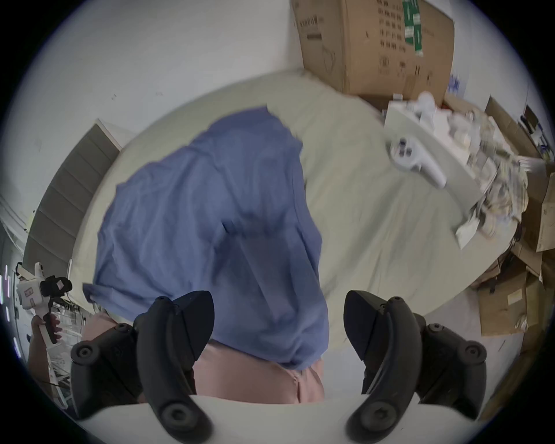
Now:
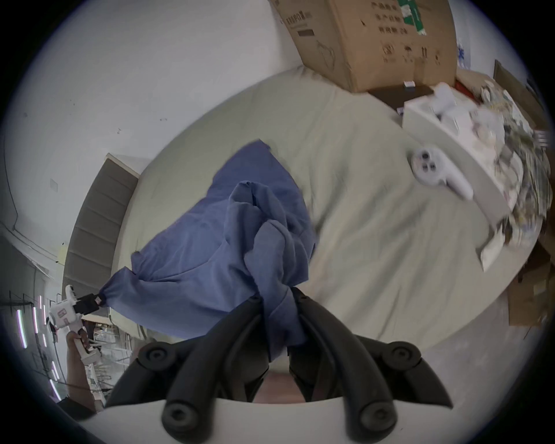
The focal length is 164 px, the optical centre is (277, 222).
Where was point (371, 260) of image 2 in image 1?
[351, 221]
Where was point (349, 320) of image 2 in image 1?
[329, 279]
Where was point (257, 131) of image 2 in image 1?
hidden
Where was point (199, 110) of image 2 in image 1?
[195, 91]
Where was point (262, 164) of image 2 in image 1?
[250, 135]
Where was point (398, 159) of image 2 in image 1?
[379, 146]
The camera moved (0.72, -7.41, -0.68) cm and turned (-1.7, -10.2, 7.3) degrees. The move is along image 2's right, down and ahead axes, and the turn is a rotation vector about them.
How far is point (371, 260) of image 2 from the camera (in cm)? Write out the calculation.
In image 1: (351, 221)
Lens distortion: too large to triangulate
Depth: about 19.5 cm
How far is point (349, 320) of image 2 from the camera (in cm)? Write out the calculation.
In image 1: (329, 279)
Lens distortion: too large to triangulate
Depth: about 17.6 cm
